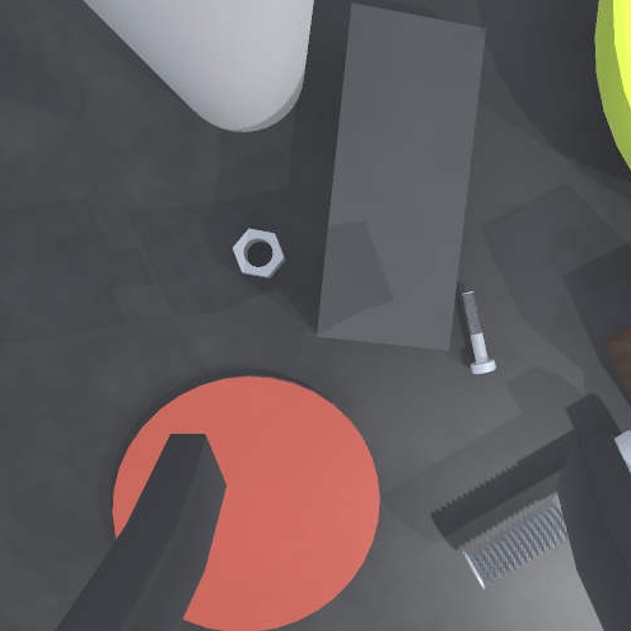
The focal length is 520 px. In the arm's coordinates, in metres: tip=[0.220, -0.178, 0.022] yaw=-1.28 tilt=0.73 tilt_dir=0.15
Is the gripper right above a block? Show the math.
Block: pixel (400, 178)
Spot straight below the gripper: (362, 397)
Gap right in the picture: about 0.011 m
Gap up in the picture: about 0.078 m
Picture right, in the arm's axes = (cos(yaw), sin(yaw)) = (cos(-1.28), sin(-1.28)) = (0.287, -0.958)
Picture up, in the arm's axes = (-sin(yaw), cos(yaw)) = (0.958, 0.287)
Move = gap right * picture right + gap up * picture up = 0.011 * (0.287, -0.958) + 0.078 * (0.958, 0.287) = (0.078, 0.012) m
New position = tip + move = (0.220, -0.178) + (0.078, 0.012) = (0.298, -0.166) m
Distance to move = sqrt(0.078^2 + 0.012^2) = 0.079 m
Lined up (within 0.02 m)? 0.079 >= 0.02, so no
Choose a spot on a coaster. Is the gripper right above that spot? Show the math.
Coaster: pixel (272, 498)
Spot straight below the gripper: (362, 397)
Gap right in the picture: about -0.034 m
Gap up in the picture: about -0.038 m
Picture right, in the arm's axes = (cos(yaw), sin(yaw)) = (cos(-1.28), sin(-1.28)) = (0.287, -0.958)
Picture up, in the arm's axes = (-sin(yaw), cos(yaw)) = (0.958, 0.287)
Move = gap right * picture right + gap up * picture up = -0.034 * (0.287, -0.958) + (-0.038) * (0.958, 0.287) = (-0.046, 0.022) m
New position = tip + move = (0.220, -0.178) + (-0.046, 0.022) = (0.174, -0.156) m
Distance to move = sqrt((-0.046)^2 + 0.022^2) = 0.051 m
Lined up (within 0.02 m)? 0.051 >= 0.02, so no
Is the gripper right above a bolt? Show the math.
Bolt: pixel (477, 339)
Spot straight below the gripper: (362, 397)
Gap right in the picture: about 0.045 m
Gap up in the picture: about 0.023 m
Picture right, in the arm's axes = (cos(yaw), sin(yaw)) = (cos(-1.28), sin(-1.28)) = (0.287, -0.958)
Picture up, in the arm's axes = (-sin(yaw), cos(yaw)) = (0.958, 0.287)
Move = gap right * picture right + gap up * picture up = 0.045 * (0.287, -0.958) + 0.023 * (0.958, 0.287) = (0.035, -0.037) m
New position = tip + move = (0.220, -0.178) + (0.035, -0.037) = (0.255, -0.215) m
Distance to move = sqrt(0.035^2 + (-0.037)^2) = 0.051 m
Lined up (within 0.02 m)? 0.051 >= 0.02, so no
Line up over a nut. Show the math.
Nut: pixel (248, 242)
Spot straight below the gripper: (362, 397)
Gap right in the picture: about -0.042 m
Gap up in the picture: about 0.058 m
Picture right, in the arm's axes = (cos(yaw), sin(yaw)) = (cos(-1.28), sin(-1.28)) = (0.287, -0.958)
Picture up, in the arm's axes = (-sin(yaw), cos(yaw)) = (0.958, 0.287)
Move = gap right * picture right + gap up * picture up = -0.042 * (0.287, -0.958) + 0.058 * (0.958, 0.287) = (0.044, 0.057) m
New position = tip + move = (0.220, -0.178) + (0.044, 0.057) = (0.264, -0.121) m
Distance to move = sqrt(0.044^2 + 0.057^2) = 0.072 m
Already lined up (within 0.02 m)? 0.072 >= 0.02, so no
